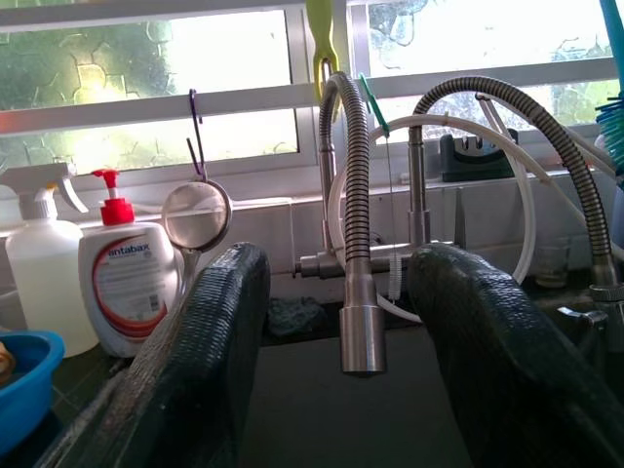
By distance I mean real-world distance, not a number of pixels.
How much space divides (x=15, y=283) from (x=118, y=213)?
5.80 inches

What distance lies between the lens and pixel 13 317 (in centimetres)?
41.6

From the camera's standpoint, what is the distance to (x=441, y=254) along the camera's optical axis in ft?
0.291

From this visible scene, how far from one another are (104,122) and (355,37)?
0.329 m

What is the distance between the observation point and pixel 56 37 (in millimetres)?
494

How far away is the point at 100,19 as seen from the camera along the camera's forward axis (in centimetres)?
42.5

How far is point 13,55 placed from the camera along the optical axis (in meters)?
0.493

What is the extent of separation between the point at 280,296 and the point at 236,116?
0.818 feet

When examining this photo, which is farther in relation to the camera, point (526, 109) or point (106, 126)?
point (106, 126)

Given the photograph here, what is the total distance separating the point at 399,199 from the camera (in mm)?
444

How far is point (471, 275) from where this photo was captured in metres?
0.074

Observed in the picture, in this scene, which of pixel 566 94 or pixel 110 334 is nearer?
pixel 110 334

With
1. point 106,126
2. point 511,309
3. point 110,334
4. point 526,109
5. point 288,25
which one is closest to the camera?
point 511,309

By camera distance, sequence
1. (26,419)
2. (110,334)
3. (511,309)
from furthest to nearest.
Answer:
(110,334) → (26,419) → (511,309)

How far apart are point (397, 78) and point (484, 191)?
170mm

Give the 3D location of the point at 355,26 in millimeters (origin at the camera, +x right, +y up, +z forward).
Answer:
(52, 268, 508)

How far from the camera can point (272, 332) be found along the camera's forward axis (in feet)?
1.352

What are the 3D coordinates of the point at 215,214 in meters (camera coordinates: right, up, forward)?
(-0.109, 0.017, 0.422)

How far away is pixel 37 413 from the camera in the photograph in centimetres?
29.0

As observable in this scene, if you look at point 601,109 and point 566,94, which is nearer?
point 601,109

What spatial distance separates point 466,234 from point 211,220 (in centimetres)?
29.7

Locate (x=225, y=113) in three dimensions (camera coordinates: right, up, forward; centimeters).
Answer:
(-10.5, 13.6, 45.1)

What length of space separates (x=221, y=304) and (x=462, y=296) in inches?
1.76
